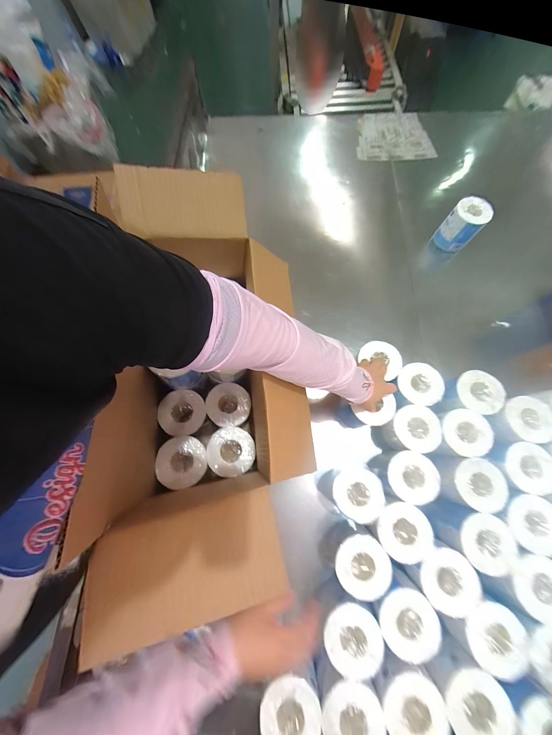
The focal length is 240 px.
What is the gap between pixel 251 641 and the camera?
29.4 centimetres

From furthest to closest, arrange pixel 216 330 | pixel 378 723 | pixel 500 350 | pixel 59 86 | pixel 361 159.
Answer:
pixel 59 86
pixel 361 159
pixel 500 350
pixel 378 723
pixel 216 330

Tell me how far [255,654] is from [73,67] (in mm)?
2753

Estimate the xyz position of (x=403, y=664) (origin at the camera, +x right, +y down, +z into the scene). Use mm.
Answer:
(218, 505, 411)

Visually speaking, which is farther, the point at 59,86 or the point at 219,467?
the point at 59,86

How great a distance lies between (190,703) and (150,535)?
0.609ft

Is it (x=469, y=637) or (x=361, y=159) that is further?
(x=361, y=159)

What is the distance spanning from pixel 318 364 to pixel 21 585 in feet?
1.03

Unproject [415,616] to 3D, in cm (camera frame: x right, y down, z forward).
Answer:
(24.0, 42.9, 41.6)

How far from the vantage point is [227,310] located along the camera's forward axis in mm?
226

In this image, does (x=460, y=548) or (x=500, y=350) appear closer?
(x=460, y=548)

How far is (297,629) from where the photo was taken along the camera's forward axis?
0.32 m

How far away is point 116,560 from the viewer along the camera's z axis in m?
0.25

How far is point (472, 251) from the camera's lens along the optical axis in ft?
2.66

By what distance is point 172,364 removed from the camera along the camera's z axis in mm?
224

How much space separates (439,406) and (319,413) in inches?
11.19

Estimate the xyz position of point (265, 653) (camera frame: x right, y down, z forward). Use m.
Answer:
(-0.013, 0.348, 0.294)

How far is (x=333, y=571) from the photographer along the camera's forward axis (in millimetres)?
517

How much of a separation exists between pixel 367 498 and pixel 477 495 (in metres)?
0.22

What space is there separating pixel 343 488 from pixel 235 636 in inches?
11.11

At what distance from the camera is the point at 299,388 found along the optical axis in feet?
1.30

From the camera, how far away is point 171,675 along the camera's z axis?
0.27 m

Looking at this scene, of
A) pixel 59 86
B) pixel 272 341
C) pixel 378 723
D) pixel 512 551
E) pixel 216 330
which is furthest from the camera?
pixel 59 86
